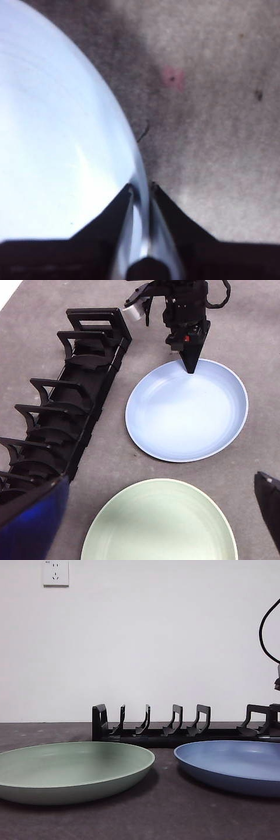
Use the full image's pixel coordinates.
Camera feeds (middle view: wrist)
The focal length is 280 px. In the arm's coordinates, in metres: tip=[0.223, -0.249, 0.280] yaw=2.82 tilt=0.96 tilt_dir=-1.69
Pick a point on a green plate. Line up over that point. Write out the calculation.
Green plate: pixel (158, 530)
Going straight down, the gripper lands at: (220, 558)
Gap right in the image ≈ -0.080 m
Gap up in the image ≈ 0.037 m
Image right, in the arm's axes = (cos(yaw), sin(yaw)) = (cos(2.82), sin(2.82)) = (-0.949, 0.316)
Image up, in the arm's axes = (-sin(yaw), cos(yaw)) = (-0.316, -0.949)
Move = gap right × image right + gap up × image up = -0.080 × (-0.949, 0.316) + 0.037 × (-0.316, -0.949) = (0.064, -0.060) m
Target = tip + move = (0.223, -0.249) + (0.064, -0.060) = (0.287, -0.309) m
Length of the move = √(0.064² + (-0.060)²) = 0.088 m
Lined up to begin with (within 0.02 m)? 0.088 ≥ 0.02, so no
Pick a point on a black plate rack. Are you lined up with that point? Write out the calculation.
Black plate rack: pixel (66, 401)
Going straight down, the gripper lands at: (220, 558)
Gap right in the image ≈ -0.247 m
Gap up in the image ≈ 0.269 m
Image right, in the arm's axes = (cos(yaw), sin(yaw)) = (cos(2.82), sin(2.82)) = (-0.949, 0.316)
Image up, in the arm's axes = (-sin(yaw), cos(yaw)) = (-0.316, -0.949)
Move = gap right × image right + gap up × image up = -0.247 × (-0.949, 0.316) + 0.269 × (-0.316, -0.949) = (0.149, -0.333) m
Target = tip + move = (0.223, -0.249) + (0.149, -0.333) = (0.372, -0.582) m
Length of the move = √(0.149² + (-0.333)²) = 0.365 m
Lined up (within 0.02 m)? 0.365 ≥ 0.02, so no
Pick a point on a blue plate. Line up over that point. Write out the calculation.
Blue plate: pixel (185, 410)
Going straight down, the gripper lands at: (220, 558)
Gap right in the image ≈ -0.031 m
Gap up in the image ≈ 0.226 m
Image right, in the arm's axes = (cos(yaw), sin(yaw)) = (cos(2.82), sin(2.82)) = (-0.949, 0.316)
Image up, in the arm's axes = (-sin(yaw), cos(yaw)) = (-0.316, -0.949)
Move = gap right × image right + gap up × image up = -0.031 × (-0.949, 0.316) + 0.226 × (-0.316, -0.949) = (-0.042, -0.224) m
Target = tip + move = (0.223, -0.249) + (-0.042, -0.224) = (0.181, -0.473) m
Length of the move = √((-0.042)² + (-0.224)²) = 0.228 m
Lined up to begin with (within 0.02 m)? 0.228 ≥ 0.02, so no
